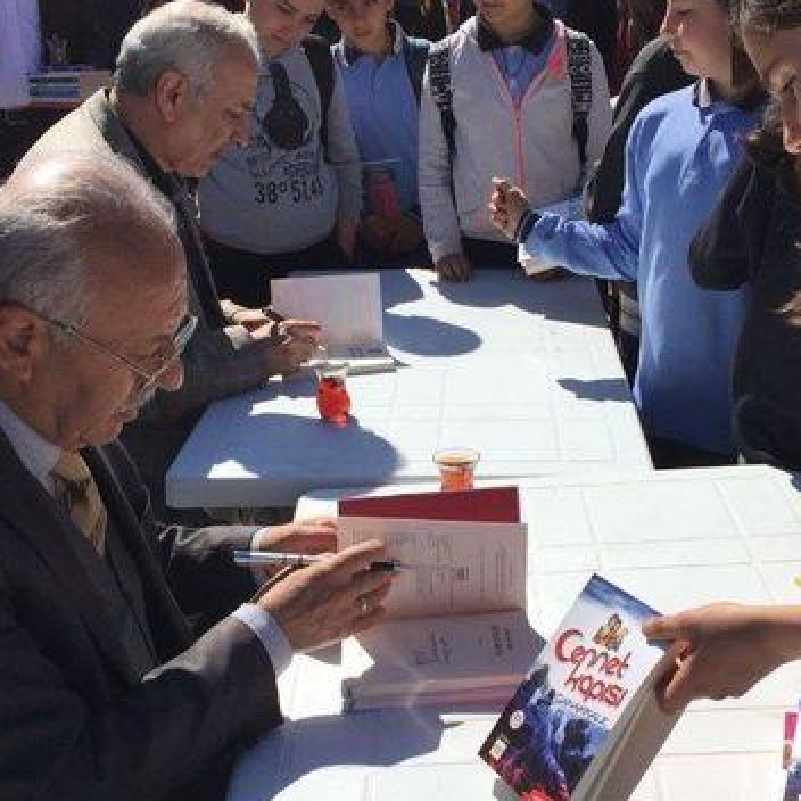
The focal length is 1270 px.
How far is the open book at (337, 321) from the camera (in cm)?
305.5
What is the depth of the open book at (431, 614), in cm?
175.0
